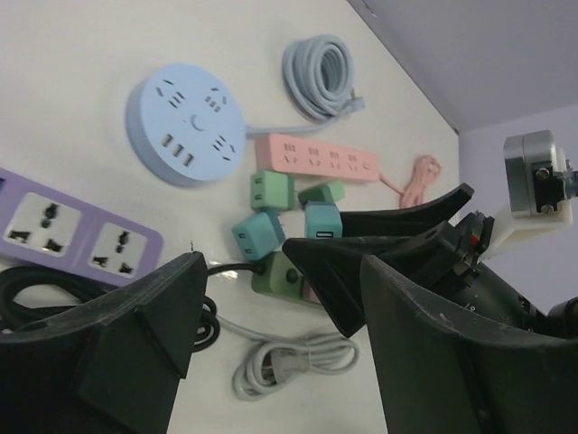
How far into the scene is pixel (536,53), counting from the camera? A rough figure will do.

Looks like 27 inches.

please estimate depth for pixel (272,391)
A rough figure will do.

That's 14 inches.

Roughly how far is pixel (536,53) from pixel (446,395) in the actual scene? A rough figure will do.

Just about 33 inches.

